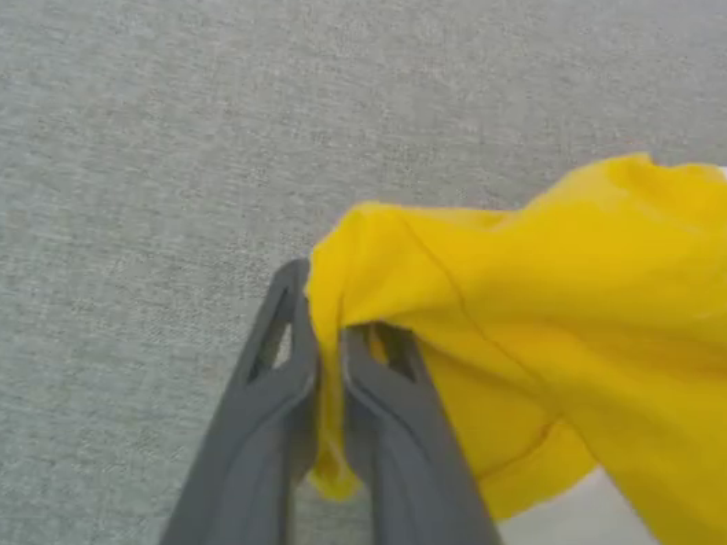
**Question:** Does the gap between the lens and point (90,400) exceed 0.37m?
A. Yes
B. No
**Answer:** B

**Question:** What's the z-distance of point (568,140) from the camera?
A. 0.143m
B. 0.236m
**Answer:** B

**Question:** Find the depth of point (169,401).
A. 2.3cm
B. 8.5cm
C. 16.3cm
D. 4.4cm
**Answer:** C

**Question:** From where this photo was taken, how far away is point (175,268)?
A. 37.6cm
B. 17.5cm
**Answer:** B

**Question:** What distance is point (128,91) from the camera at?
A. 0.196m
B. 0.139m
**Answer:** A

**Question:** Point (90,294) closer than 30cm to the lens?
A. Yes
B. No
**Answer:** A

